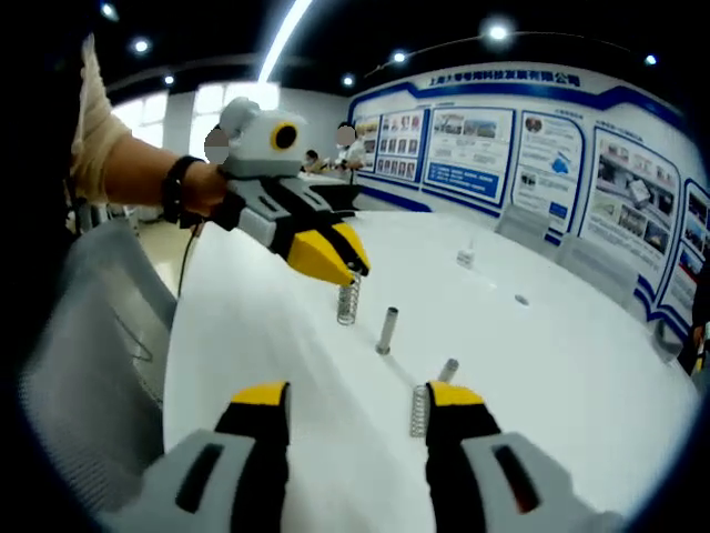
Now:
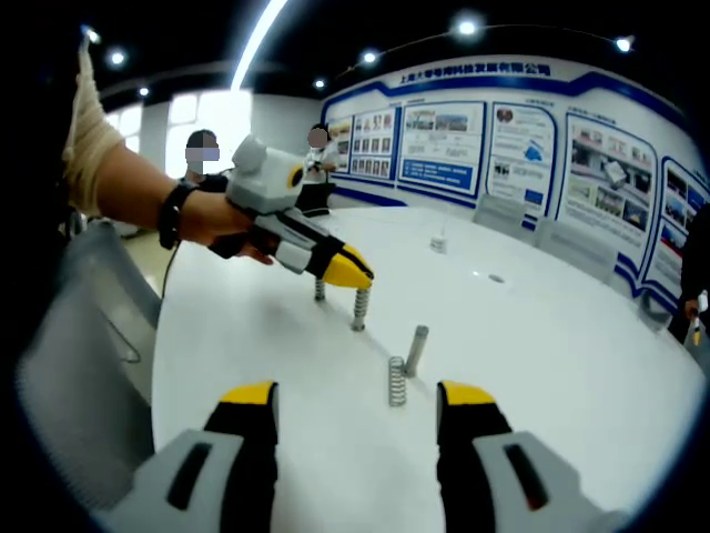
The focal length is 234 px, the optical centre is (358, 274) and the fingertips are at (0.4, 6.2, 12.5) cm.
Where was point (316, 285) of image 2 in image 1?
[341, 296]
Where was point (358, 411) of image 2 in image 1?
[378, 439]
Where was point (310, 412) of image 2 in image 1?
[327, 436]
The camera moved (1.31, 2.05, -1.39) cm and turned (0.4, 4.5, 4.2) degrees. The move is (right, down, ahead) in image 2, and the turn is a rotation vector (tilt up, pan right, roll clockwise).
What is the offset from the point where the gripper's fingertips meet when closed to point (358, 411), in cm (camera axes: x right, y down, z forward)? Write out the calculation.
Same point in image 1: (378, 439)
Lens distortion: too large to triangulate
Depth by eye: about 17.3 cm
Right of the camera: about 0.0 cm
Down from the camera: about 11.5 cm
From the fingertips = (right, down, depth) - fingertips = (0.0, 11.5, 17.3) - (0.4, 6.2, 12.5) = (-0.4, 5.3, 4.8) cm
Is that point where the fingertips would close? no
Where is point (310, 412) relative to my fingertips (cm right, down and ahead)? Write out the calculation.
Same point in image 1: (327, 436)
Lens distortion: too large to triangulate
Depth by eye: about 16.6 cm
Right of the camera: about -4.0 cm
Down from the camera: about 11.3 cm
From the fingertips = (right, down, depth) - fingertips = (-4.0, 11.3, 16.6) - (0.4, 6.2, 12.5) = (-4.4, 5.1, 4.1) cm
Is that point where the fingertips would close? no
